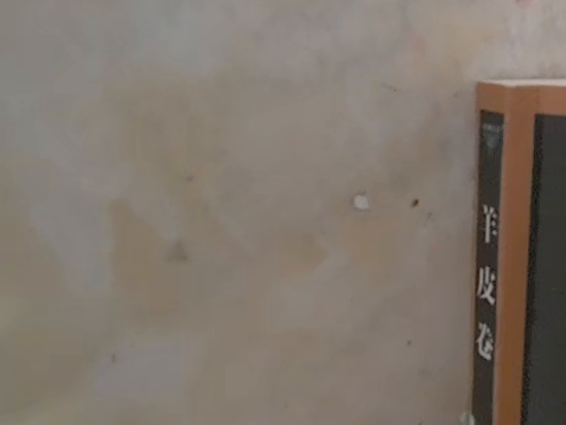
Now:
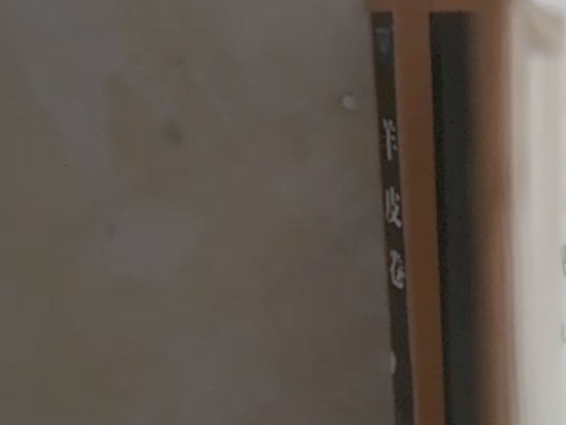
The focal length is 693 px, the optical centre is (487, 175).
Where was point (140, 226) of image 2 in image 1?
[144, 349]
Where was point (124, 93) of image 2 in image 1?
[129, 218]
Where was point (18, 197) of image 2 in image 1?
[17, 335]
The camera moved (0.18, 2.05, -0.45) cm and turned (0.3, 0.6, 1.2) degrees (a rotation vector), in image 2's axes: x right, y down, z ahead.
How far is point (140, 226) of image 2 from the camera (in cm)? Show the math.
Match in image 1: (144, 349)
Lens distortion: small, but non-square pixels can throw off triangulation
Estimated depth ≈ 11.7 cm
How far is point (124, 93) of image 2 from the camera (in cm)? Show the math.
Match in image 1: (129, 218)
Lens distortion: small
With the camera's turn undone = (129, 218) rotated by (-0.3, -0.6, -1.2) degrees = (121, 229)
Parallax in y = 229 − 93 = 136 px
Pixels from centre = 229 − 175 = 54 px
Depth = (focal length × move down − pixels from centre × move ahead) / parallax = (693 × 2.05 − 54 × (-0.45)) / 136 = (1420.65 − (-24.3)) / 136 = 1444.95 / 136 = 10.6 cm
